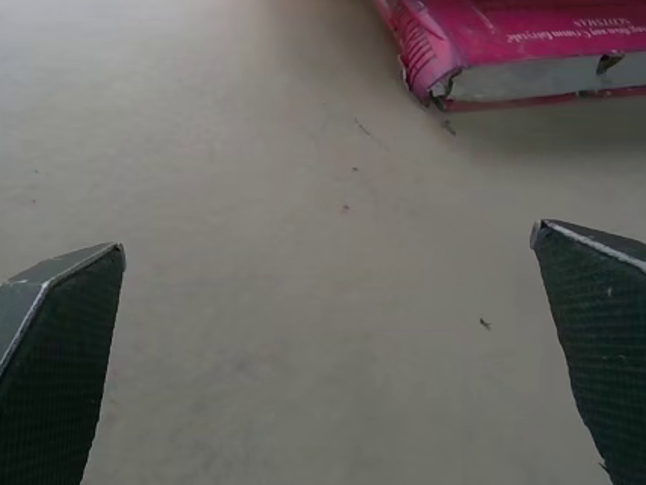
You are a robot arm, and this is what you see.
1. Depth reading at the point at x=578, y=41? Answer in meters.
0.235
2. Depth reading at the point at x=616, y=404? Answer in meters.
0.082
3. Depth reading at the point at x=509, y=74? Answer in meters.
0.224
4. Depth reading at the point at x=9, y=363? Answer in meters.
0.060
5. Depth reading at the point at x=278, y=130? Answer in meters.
0.206
